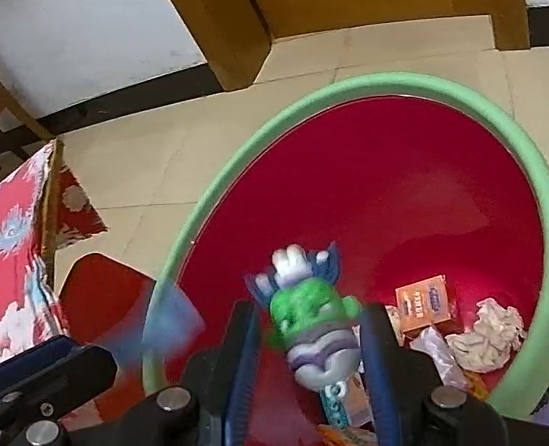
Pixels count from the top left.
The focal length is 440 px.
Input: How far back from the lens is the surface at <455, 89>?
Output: 0.216 m
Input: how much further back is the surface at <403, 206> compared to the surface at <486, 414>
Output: 0.266 m
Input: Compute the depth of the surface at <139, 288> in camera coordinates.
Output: 0.456 m
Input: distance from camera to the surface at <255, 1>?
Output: 1.422 m
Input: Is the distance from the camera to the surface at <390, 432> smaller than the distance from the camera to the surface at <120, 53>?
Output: yes
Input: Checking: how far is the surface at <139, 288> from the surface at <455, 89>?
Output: 0.369 m
